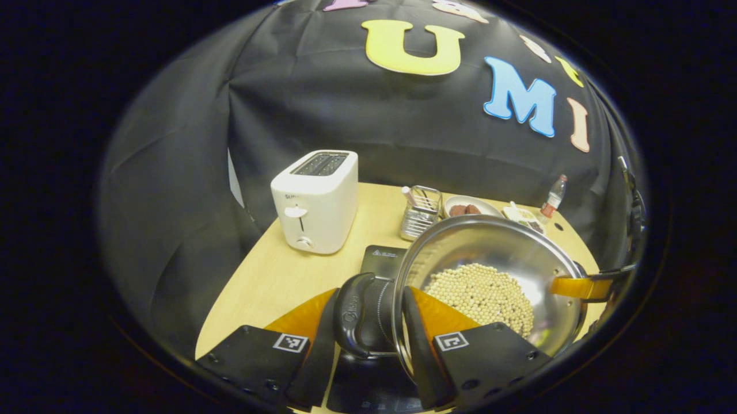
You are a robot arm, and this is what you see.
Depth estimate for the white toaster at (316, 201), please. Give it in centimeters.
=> 30.8cm
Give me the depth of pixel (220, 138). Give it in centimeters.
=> 43.1cm
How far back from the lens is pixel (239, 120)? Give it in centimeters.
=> 47.4cm
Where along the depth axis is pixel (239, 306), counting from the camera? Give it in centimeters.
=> 24.5cm
